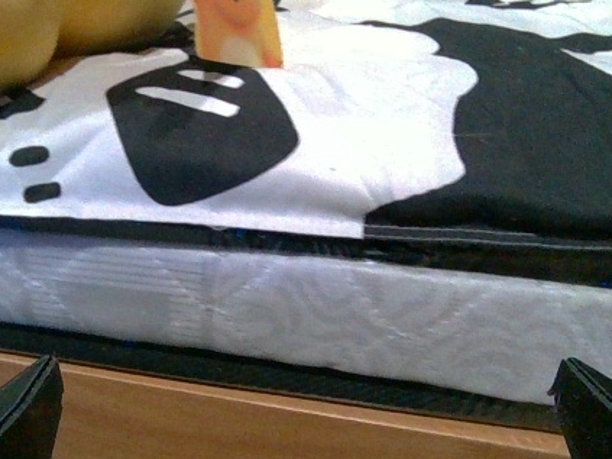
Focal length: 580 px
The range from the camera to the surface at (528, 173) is 8 inches.
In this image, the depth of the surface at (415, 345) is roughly 9 inches.
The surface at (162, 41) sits 12 inches from the camera.
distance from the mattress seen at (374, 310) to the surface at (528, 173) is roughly 3 inches
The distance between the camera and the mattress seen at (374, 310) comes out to 8 inches.
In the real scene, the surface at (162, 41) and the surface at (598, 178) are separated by 9 inches, point to point.
